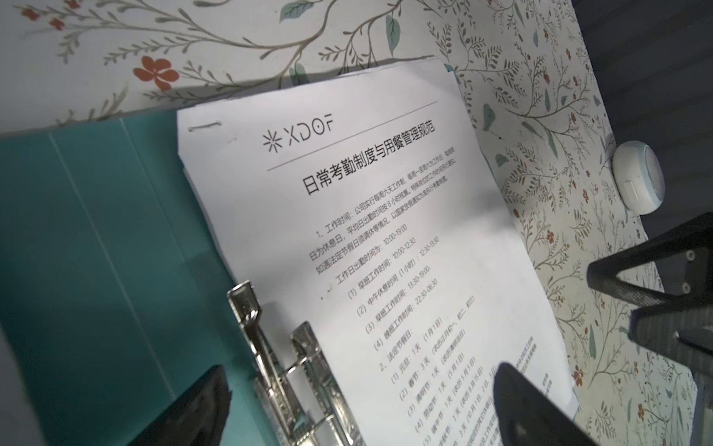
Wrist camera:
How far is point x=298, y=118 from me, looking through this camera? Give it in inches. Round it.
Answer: 6
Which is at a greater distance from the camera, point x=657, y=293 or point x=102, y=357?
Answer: point x=657, y=293
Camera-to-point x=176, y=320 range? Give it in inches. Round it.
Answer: 4
